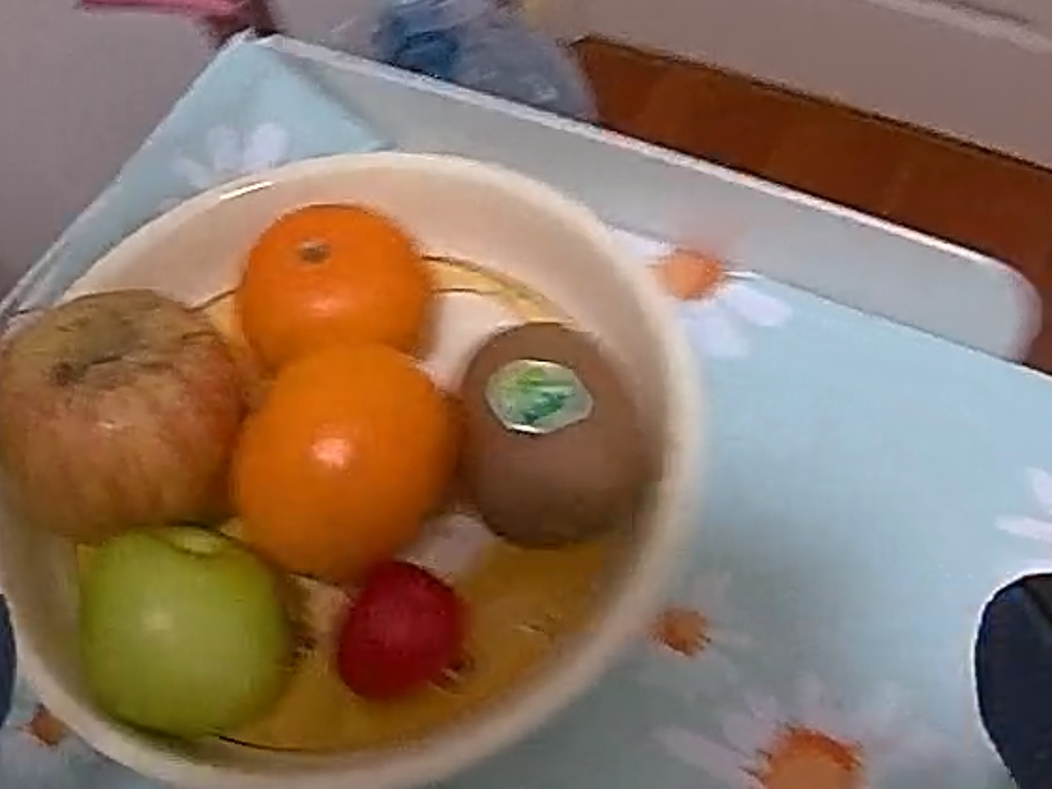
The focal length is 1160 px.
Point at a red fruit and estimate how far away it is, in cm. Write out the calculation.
Location: (404, 619)
Opposite edges: (345, 617), (460, 653)
Apparent span = √((460 - 345)² + (653 - 617)²) = 121 px
Actual span ≈ 2.9 cm
Distance from the camera = focal length · actual span / apparent span = 1160 · 2.9 / 121 = 27.8 cm
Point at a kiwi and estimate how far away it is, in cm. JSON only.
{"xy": [559, 458], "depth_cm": 27.4}
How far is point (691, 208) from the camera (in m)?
0.34
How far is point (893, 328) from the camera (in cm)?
32.5
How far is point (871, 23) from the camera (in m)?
1.30
